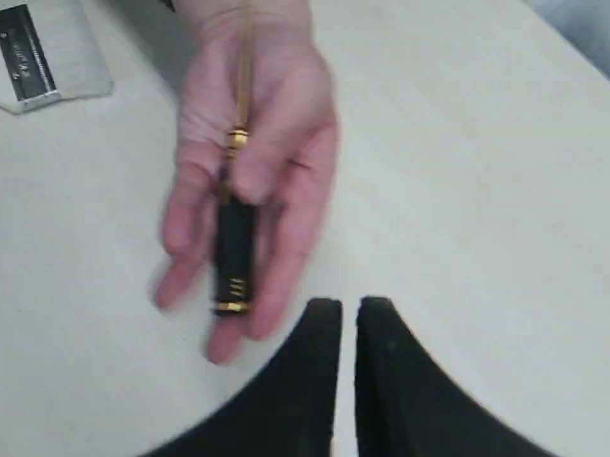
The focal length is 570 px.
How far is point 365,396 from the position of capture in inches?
3.78

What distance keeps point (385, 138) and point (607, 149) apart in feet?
0.61

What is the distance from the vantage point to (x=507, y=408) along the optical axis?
1.233 ft

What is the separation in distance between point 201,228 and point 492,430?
201mm

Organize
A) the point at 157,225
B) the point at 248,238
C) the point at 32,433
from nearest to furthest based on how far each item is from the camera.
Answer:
the point at 248,238 → the point at 32,433 → the point at 157,225

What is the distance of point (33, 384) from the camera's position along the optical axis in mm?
365

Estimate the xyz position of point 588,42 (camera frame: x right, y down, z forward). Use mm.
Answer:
(253, -166, 492)

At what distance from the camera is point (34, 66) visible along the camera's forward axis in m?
0.44

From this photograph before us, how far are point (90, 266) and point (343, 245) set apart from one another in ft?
0.57

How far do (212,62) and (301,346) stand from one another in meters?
0.20

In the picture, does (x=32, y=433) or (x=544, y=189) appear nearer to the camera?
(x=32, y=433)

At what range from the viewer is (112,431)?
35.8 centimetres

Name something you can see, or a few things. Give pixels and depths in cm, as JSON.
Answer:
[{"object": "paintbrush", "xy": [21, 54], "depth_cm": 44.0}, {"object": "screwdriver", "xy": [234, 254], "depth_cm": 24.6}]

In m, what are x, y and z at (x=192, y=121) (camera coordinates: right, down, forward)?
(-0.052, -0.049, 0.264)

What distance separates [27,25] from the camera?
1.478ft

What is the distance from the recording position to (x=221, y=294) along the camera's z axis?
248 millimetres

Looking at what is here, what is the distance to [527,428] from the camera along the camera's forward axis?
0.37 meters
